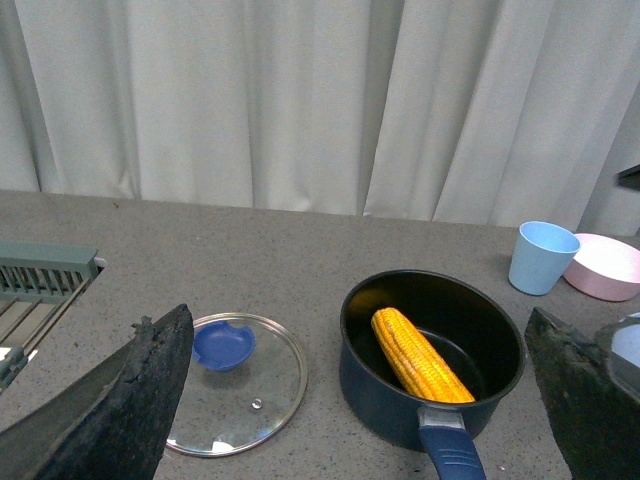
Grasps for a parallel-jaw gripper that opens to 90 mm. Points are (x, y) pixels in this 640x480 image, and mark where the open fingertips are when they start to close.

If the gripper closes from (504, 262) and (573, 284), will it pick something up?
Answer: No

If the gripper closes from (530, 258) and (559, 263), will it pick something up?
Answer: No

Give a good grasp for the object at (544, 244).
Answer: [[509, 241], [577, 265]]

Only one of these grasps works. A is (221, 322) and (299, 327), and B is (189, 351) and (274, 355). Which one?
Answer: B

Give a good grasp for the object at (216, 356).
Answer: [[192, 370], [266, 359]]

